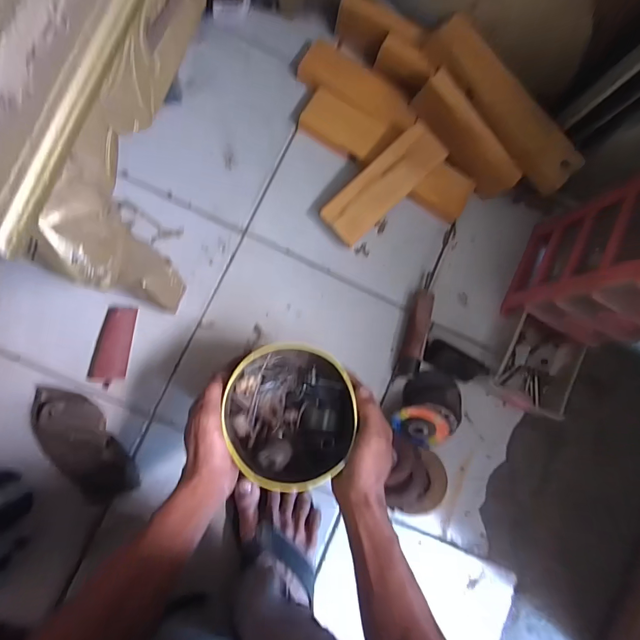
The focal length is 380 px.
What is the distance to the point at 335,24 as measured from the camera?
60.0 cm

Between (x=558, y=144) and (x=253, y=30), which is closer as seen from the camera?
(x=558, y=144)

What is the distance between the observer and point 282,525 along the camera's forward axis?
0.499m

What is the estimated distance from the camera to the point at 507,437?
1.956ft

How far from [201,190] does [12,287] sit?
0.964 feet

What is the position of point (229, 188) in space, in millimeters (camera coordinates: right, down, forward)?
(-140, -204, 583)

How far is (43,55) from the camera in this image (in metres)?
0.189

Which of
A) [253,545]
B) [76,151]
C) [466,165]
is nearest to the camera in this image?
[76,151]

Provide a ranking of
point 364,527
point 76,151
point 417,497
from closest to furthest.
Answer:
1. point 76,151
2. point 364,527
3. point 417,497

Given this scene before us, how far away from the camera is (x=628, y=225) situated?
0.443 metres

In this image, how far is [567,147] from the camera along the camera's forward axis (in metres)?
0.536

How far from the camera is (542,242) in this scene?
619 millimetres

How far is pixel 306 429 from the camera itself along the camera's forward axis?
1.533 feet

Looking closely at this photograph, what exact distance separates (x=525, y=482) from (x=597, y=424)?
0.191 meters

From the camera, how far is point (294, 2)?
59.6 cm

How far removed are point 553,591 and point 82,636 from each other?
25.66 inches

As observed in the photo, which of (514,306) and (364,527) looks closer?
(364,527)

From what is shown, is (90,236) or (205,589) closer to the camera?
(90,236)

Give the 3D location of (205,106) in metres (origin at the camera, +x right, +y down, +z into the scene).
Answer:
(-0.182, -0.339, 0.595)

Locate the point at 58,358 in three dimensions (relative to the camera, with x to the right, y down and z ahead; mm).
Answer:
(-362, 53, 519)

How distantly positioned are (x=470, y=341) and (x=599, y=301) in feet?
0.599

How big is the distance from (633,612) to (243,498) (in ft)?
1.946

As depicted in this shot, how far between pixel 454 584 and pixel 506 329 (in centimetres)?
39.1
